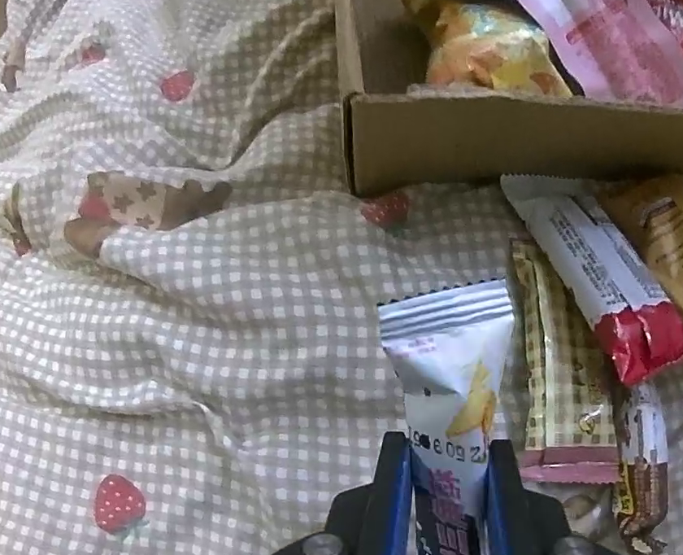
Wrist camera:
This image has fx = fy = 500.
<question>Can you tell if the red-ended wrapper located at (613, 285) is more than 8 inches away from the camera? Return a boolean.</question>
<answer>False</answer>
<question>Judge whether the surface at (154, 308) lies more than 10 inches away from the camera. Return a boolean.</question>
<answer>False</answer>
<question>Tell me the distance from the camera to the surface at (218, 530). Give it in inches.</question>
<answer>Roughly 6.5 inches</answer>
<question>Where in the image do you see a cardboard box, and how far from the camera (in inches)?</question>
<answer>(605, 146), 6.2 inches</answer>
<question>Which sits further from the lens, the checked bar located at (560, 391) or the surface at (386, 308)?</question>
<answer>The checked bar located at (560, 391)</answer>
